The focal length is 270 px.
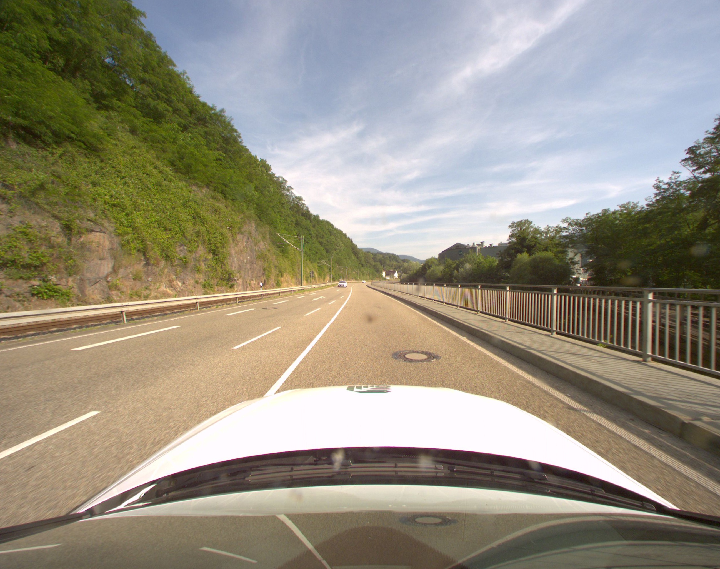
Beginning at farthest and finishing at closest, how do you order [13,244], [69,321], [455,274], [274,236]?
[455,274] > [274,236] > [13,244] > [69,321]

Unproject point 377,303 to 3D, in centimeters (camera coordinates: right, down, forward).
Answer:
(78, 125, 1691)

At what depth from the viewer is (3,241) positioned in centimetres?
1165

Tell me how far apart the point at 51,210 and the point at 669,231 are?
161ft

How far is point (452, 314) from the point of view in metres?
9.84

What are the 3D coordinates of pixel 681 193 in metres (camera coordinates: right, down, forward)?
(37.12, -10.36, 31.58)

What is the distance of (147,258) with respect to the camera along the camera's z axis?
1921 cm

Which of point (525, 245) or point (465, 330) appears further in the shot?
point (525, 245)

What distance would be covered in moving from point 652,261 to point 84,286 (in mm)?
47061

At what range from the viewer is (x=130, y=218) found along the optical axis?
18.0 metres

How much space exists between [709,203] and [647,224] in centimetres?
447

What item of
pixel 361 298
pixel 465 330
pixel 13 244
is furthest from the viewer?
pixel 361 298

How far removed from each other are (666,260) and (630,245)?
14.7ft

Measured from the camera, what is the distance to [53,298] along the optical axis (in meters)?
13.0

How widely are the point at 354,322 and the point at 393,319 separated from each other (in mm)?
1619

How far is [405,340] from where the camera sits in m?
6.56

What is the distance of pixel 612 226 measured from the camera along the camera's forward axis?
34350 millimetres

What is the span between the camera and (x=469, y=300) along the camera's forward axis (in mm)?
11786

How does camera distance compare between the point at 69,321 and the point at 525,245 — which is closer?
the point at 69,321

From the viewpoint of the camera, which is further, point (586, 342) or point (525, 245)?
point (525, 245)

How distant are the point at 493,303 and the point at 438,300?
6.69 metres

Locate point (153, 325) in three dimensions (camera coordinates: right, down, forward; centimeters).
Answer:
(-721, 142, 917)

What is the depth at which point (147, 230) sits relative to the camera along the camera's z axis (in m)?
19.7
